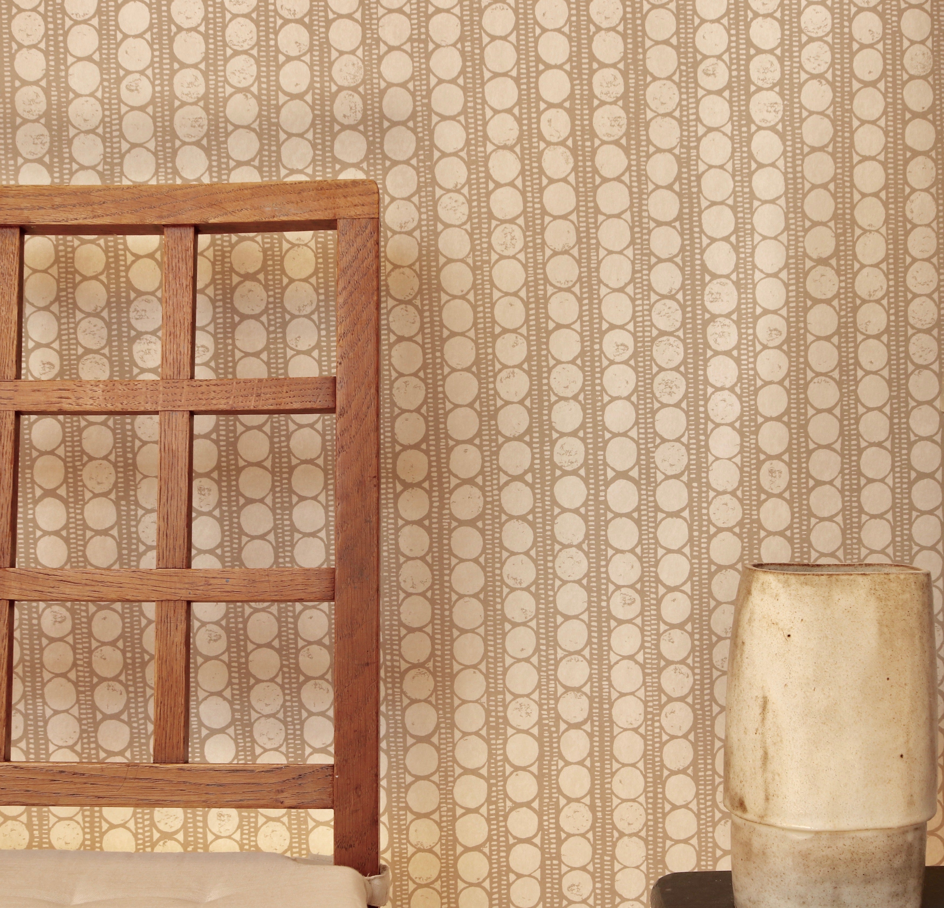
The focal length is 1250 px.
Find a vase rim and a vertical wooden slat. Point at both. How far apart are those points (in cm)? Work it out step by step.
Vase rim: at (836, 569), depth ≈ 98.5 cm
Vertical wooden slat: at (358, 555), depth ≈ 100.1 cm
Offset across the image ≈ 37.8 cm
Depth offset = 100.1 − 98.5 = 1.6 cm
Straight-line distance = √(offset across the image² + depth offset²) = √(37.8² + 1.6²) = 37.8 cm
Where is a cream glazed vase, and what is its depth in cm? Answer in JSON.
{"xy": [832, 737], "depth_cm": 88.1}
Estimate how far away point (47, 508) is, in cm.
112.0
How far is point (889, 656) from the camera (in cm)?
88.7
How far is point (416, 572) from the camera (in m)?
1.121
